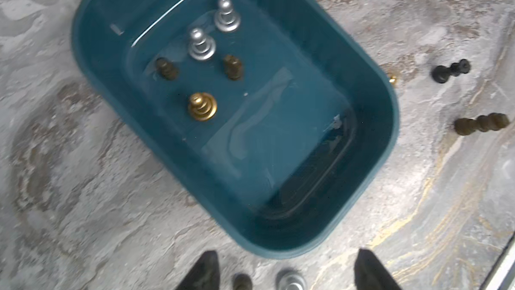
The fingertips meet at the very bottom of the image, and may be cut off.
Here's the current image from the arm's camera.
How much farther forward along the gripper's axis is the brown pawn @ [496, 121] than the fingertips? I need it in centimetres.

Looks like 15.5 centimetres.

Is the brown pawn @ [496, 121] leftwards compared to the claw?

nope

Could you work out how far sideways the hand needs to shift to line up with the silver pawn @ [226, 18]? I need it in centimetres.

Estimate: 6.0 centimetres to the left.

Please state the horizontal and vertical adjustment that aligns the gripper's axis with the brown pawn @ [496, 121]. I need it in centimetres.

It's 18.2 centimetres to the right and 3.8 centimetres down in the gripper's frame.

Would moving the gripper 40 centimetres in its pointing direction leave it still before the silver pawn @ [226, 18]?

nope

